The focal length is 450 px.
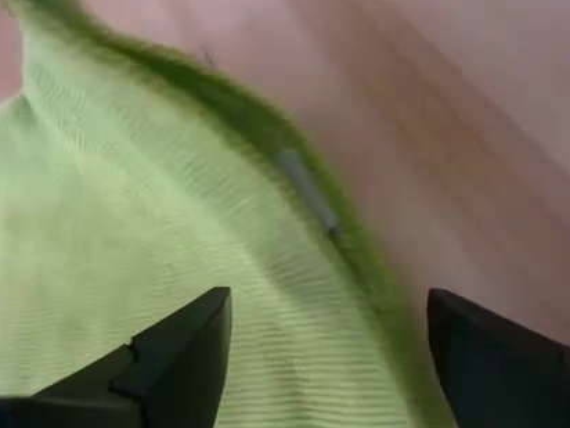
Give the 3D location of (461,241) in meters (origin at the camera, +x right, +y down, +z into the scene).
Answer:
(0.049, 0.008, 0.123)

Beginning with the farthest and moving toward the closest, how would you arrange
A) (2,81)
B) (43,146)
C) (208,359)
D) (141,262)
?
(2,81)
(43,146)
(141,262)
(208,359)

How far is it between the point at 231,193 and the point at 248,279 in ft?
0.094

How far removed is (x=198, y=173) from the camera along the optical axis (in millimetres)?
154

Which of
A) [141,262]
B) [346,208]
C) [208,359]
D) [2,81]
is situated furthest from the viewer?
[2,81]

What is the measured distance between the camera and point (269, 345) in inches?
5.21

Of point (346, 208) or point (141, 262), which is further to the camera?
point (141, 262)

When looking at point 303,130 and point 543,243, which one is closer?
point 543,243

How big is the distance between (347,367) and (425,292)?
1.16 inches

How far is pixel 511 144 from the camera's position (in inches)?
4.98

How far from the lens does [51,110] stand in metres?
0.197

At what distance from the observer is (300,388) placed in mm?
124

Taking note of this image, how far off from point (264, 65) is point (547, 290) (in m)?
0.123

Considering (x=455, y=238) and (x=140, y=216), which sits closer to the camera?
(x=455, y=238)

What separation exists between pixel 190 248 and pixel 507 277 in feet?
0.331

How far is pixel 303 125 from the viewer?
0.516 ft

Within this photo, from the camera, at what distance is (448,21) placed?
0.485ft

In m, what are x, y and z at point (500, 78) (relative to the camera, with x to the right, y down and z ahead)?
(0.064, -0.041, 0.134)

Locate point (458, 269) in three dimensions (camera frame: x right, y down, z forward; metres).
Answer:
(0.047, 0.015, 0.121)

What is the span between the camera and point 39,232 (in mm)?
193

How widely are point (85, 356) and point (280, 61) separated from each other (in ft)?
0.429

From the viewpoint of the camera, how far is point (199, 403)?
0.261 ft

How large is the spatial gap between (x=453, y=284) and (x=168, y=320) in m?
0.077
